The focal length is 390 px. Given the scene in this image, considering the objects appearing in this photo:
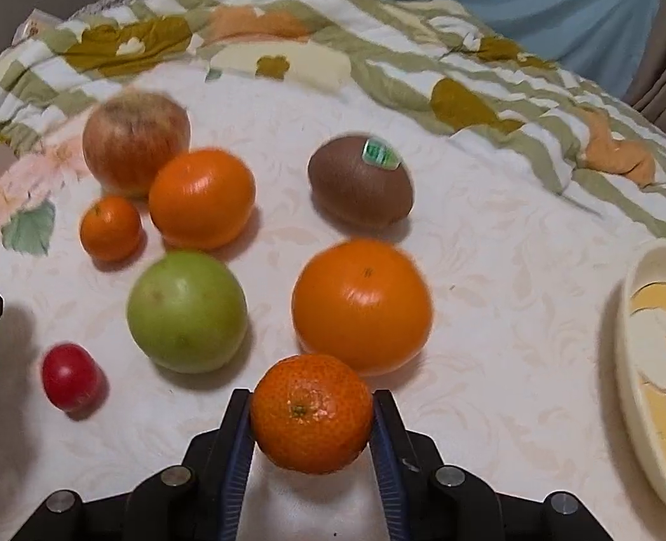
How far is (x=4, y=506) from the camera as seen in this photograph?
0.365ft

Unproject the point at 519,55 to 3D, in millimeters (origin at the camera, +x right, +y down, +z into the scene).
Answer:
(522, -605, 877)

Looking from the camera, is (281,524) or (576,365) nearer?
(281,524)

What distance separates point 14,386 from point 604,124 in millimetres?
988

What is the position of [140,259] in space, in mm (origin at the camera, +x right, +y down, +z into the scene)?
(-109, -8, 203)

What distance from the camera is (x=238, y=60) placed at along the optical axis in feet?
2.199

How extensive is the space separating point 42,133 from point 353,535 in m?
0.887

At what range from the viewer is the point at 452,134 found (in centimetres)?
59.7

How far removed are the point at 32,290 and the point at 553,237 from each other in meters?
0.335

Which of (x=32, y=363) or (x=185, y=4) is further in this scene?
(x=185, y=4)

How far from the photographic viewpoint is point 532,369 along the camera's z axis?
6.93 inches

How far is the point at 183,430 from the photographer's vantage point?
15.0 centimetres

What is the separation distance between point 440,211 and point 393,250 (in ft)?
0.308

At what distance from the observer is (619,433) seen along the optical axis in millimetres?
155

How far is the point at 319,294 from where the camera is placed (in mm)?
147

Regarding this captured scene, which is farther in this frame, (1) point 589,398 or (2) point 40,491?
(1) point 589,398

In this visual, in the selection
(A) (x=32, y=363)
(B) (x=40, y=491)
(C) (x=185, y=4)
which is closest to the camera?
(B) (x=40, y=491)

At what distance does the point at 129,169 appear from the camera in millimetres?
197

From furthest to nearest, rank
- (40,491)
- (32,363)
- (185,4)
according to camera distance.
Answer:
1. (185,4)
2. (32,363)
3. (40,491)

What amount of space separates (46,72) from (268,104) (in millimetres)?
779

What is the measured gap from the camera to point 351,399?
0.100m

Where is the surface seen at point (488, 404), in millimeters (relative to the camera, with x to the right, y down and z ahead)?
(74, 61, 165)

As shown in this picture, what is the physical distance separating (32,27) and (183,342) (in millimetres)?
1150
